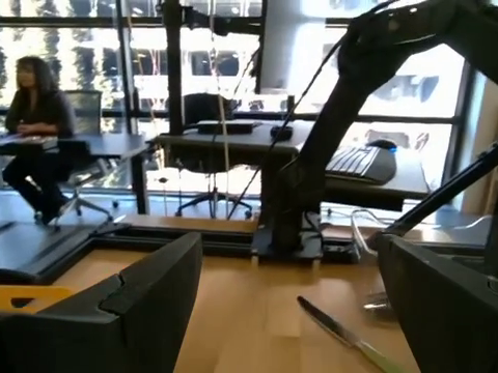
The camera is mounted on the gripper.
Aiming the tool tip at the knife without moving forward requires 76 millimetres right and 262 millimetres down.
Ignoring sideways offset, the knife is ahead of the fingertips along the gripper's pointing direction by 267 millimetres.
